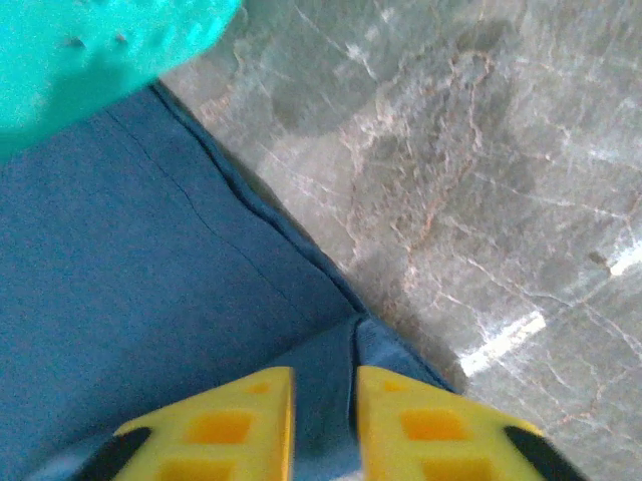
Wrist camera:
farther target (point (620, 268), point (439, 318)):
point (439, 318)
farther of point (485, 384) and point (615, 244):
point (485, 384)
depth to point (515, 350) (centimeters):
13
point (587, 100) depth (centimeters):
10
point (555, 351) depth (from camera) (centimeters):
13
